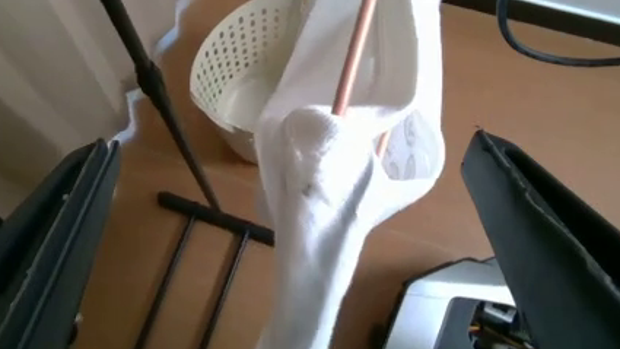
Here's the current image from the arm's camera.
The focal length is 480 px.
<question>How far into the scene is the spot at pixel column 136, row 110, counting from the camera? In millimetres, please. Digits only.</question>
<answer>1419</answer>
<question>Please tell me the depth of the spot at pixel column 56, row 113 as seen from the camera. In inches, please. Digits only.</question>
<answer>40.0</answer>
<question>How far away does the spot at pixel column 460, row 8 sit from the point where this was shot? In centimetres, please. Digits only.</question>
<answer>156.5</answer>
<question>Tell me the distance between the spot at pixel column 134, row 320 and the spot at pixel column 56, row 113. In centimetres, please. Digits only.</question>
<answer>57.8</answer>
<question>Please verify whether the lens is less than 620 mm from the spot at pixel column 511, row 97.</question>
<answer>No</answer>
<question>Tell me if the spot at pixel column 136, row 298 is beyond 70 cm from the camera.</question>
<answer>Yes</answer>
